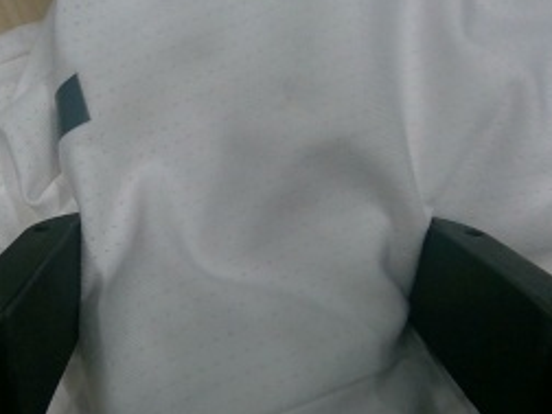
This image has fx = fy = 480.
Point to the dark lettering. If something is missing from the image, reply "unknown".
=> unknown
